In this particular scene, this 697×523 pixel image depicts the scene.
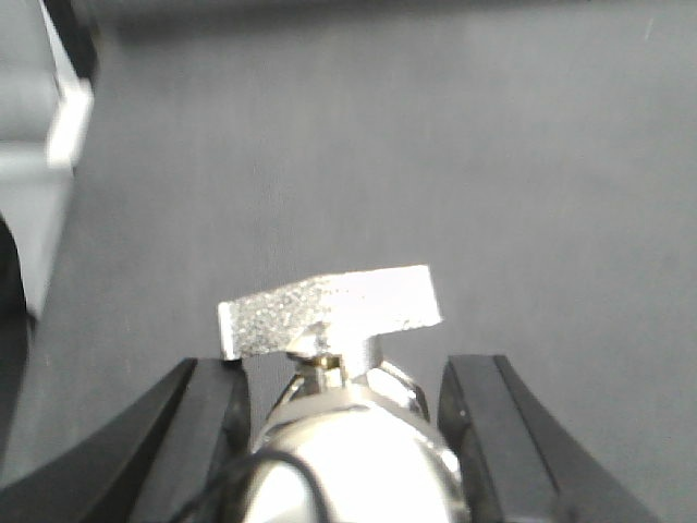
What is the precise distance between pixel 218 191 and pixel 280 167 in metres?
0.081

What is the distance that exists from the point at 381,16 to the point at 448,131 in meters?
0.273

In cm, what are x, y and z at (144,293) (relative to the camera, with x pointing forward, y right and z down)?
(53.8, -19.1, 5.6)

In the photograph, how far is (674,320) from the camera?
1.655 ft

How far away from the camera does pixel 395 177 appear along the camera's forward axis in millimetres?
640

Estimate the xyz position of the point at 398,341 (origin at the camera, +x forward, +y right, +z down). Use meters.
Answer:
(0.493, 0.057, 0.095)

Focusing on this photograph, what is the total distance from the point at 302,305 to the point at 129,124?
679 mm

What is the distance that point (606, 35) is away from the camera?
0.826m

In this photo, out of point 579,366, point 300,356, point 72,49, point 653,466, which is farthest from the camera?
point 72,49

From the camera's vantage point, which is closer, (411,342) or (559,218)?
(411,342)

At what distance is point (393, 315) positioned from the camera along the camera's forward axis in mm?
116

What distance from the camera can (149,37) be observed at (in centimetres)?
84.1

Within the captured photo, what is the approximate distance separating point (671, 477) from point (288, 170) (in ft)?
1.563

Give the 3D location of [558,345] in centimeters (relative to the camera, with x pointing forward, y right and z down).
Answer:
(49.0, 20.1, 9.8)

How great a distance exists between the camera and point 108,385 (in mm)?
476

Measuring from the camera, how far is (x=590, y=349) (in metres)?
0.487

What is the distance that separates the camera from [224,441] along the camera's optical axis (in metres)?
0.093

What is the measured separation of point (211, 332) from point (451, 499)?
0.445 metres

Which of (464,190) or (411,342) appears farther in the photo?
(464,190)

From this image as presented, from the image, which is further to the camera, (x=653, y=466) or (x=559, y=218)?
(x=559, y=218)

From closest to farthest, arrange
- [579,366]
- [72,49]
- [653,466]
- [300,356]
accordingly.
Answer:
[300,356] → [653,466] → [579,366] → [72,49]

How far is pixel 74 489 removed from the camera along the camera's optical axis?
2.83 inches

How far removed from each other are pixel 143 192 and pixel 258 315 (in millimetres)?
563
